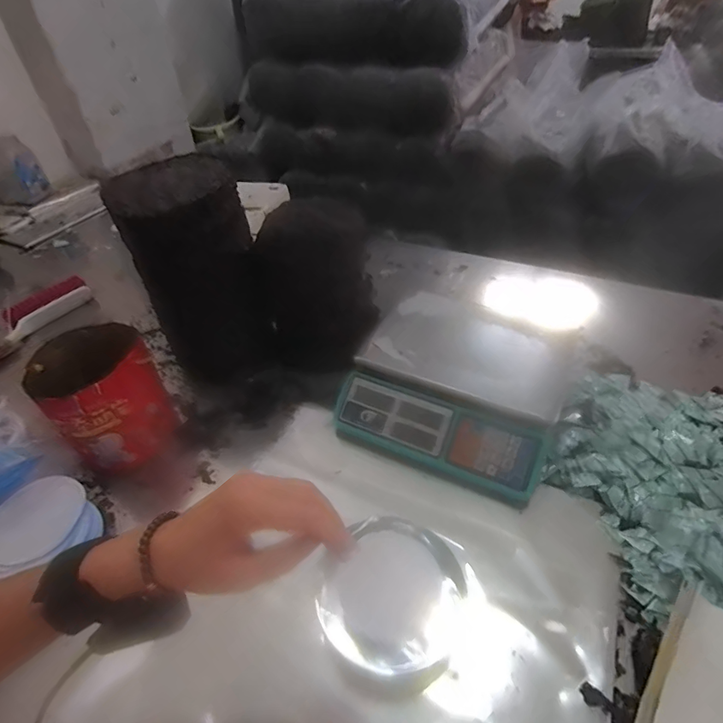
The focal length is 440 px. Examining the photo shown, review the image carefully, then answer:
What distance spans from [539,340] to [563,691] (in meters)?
0.473

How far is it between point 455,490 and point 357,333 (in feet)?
1.184

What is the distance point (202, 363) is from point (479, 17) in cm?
134.6

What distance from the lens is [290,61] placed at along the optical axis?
1479 mm

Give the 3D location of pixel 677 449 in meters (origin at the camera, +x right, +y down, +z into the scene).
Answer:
(0.453, 0.126, 0.628)

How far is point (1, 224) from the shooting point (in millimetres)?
1316

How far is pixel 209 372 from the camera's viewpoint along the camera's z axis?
34.58 inches

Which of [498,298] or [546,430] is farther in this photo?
[498,298]

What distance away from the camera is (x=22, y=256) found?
1221 millimetres

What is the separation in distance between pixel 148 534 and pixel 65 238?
136.5 cm

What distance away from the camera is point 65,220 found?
134.8cm

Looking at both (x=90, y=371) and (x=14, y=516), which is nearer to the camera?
(x=14, y=516)

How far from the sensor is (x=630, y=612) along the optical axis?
535mm

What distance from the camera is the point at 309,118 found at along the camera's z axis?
5.308 feet

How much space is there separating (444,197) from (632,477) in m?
1.235

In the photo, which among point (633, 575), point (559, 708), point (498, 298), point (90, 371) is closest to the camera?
point (559, 708)

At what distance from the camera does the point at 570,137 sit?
1.537 meters

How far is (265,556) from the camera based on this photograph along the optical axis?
27.6cm

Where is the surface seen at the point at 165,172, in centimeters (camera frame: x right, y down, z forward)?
(-31.9, -30.9, 71.5)

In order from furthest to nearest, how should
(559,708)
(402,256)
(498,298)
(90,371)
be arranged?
1. (402,256)
2. (498,298)
3. (90,371)
4. (559,708)

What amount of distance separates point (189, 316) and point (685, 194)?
136.9 centimetres

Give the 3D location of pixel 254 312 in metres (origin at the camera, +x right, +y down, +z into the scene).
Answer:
(-0.198, -0.092, 0.813)

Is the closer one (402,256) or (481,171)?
(402,256)
